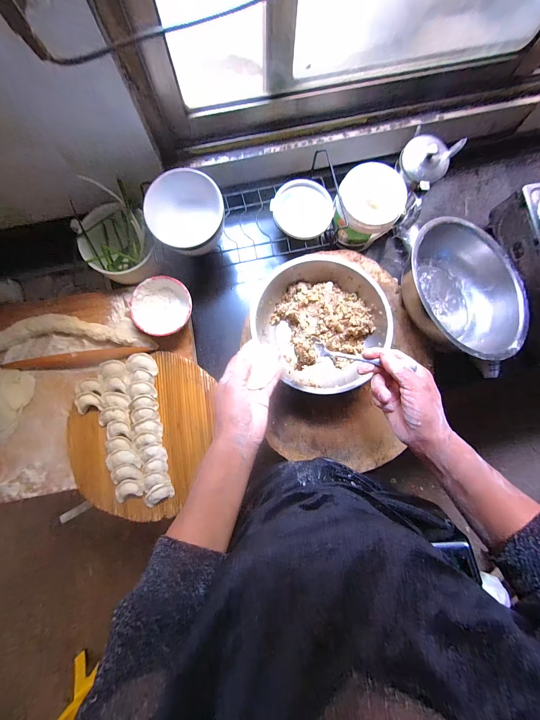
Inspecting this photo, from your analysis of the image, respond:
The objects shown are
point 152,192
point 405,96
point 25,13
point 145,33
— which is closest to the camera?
point 25,13

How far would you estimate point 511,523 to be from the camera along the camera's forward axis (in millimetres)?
291

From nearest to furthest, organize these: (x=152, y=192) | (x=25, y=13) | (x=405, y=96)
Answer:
(x=25, y=13), (x=152, y=192), (x=405, y=96)

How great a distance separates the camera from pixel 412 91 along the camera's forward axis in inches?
19.96

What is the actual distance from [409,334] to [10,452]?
2.691ft

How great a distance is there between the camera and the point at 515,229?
22.14 inches

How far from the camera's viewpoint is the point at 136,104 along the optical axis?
0.404m

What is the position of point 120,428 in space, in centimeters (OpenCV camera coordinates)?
(-28.8, 13.2, 51.1)

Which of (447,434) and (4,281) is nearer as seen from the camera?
(447,434)

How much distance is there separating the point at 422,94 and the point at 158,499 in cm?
93.1

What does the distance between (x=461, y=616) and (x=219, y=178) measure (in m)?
0.674

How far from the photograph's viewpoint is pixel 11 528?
1.367 m

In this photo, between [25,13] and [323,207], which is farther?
[323,207]

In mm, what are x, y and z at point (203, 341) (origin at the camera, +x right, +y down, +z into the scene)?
(-150, -41, 595)

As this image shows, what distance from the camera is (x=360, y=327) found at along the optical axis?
0.467 metres

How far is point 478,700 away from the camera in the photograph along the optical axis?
14.8cm

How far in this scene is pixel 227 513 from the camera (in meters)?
0.309

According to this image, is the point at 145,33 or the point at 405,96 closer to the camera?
the point at 145,33

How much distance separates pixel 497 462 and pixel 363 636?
1.608 meters

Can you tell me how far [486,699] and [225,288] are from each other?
0.616 metres

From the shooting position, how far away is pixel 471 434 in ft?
4.417

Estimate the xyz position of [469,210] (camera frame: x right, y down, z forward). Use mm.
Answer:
(477, -357, 635)

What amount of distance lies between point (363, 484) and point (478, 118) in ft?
2.538
